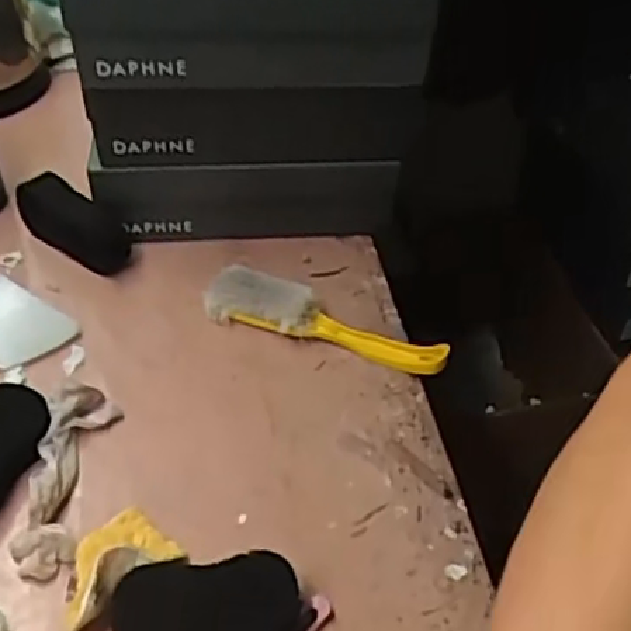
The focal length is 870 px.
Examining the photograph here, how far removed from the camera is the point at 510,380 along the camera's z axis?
1.512 metres

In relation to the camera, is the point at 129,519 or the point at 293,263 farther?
the point at 293,263

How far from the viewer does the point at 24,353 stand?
76.7 cm

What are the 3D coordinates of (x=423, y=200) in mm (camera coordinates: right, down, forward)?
(141, -150, 1125)

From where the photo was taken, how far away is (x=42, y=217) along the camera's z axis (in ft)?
2.774

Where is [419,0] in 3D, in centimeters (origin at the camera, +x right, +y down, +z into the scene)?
(8.3, -25.1, 68.9)

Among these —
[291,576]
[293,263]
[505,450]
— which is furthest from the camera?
[505,450]

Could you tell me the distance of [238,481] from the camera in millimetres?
695

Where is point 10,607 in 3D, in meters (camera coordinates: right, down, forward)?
(-0.217, 0.209, 0.627)

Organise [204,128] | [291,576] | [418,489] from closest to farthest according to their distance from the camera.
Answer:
[291,576] < [418,489] < [204,128]

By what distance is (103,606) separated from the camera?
0.602 meters

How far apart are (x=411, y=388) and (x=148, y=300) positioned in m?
0.264

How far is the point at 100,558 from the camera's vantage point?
0.608 m

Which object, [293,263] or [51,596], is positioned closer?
[51,596]

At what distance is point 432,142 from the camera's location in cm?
102.2

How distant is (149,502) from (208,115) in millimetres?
333

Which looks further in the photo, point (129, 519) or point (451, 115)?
point (451, 115)

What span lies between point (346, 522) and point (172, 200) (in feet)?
1.176

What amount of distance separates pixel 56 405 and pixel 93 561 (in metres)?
0.140

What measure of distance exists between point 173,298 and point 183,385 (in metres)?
0.105

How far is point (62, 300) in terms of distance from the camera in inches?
31.85

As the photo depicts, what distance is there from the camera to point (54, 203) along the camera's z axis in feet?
2.720

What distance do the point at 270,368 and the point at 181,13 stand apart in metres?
0.306
